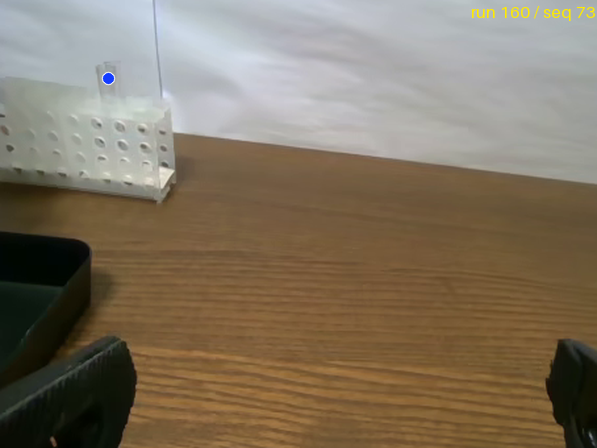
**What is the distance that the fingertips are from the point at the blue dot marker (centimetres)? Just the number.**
43.6

